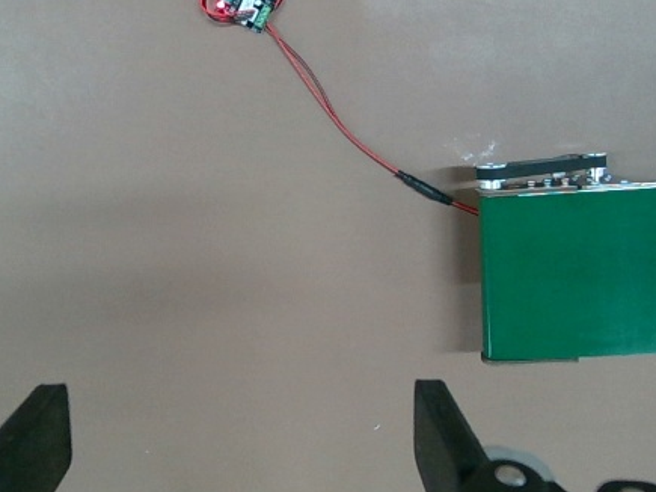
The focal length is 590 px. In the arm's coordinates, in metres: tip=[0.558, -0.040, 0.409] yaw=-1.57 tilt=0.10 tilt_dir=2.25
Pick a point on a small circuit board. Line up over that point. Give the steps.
Small circuit board: pixel (242, 2)
Where the gripper would land: (304, 173)
Offset right in the image: about -0.055 m
Offset up in the image: about 0.165 m
Image right, in the arm's axes = (cos(yaw), sin(yaw)) = (cos(-1.57), sin(-1.57)) = (0.001, -1.000)
Image up, in the arm's axes = (-sin(yaw), cos(yaw)) = (1.000, 0.001)
Move = offset right * image right + offset up * image up = -0.055 * (0.001, -1.000) + 0.165 * (1.000, 0.001) = (0.165, 0.055) m
New position = tip + move = (0.558, -0.040) + (0.165, 0.055) = (0.723, 0.015) m
Length of the move = sqrt(0.165^2 + 0.055^2) = 0.174 m
Lined up to begin with (within 0.02 m)? 0.174 >= 0.02, so no
